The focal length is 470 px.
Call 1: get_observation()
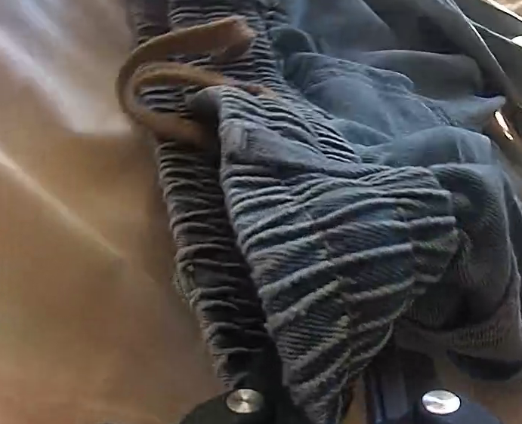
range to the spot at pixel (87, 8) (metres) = 0.202
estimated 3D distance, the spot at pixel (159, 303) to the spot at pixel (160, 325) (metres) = 0.008
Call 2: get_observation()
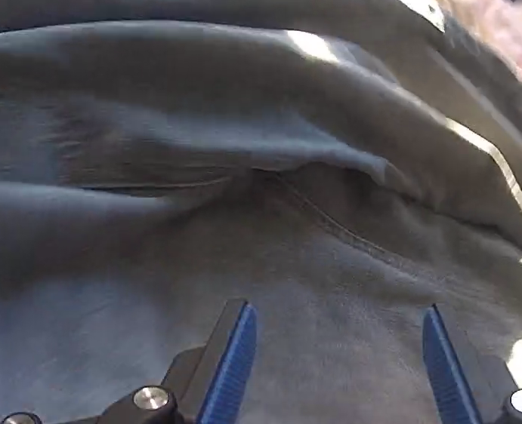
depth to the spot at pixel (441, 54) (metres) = 0.324
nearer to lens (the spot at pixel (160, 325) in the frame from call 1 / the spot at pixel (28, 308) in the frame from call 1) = spot at pixel (28, 308) in the frame from call 1
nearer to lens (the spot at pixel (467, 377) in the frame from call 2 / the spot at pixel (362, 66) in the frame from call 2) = spot at pixel (467, 377) in the frame from call 2
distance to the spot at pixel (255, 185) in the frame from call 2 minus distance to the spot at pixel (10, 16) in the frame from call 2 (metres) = 0.064
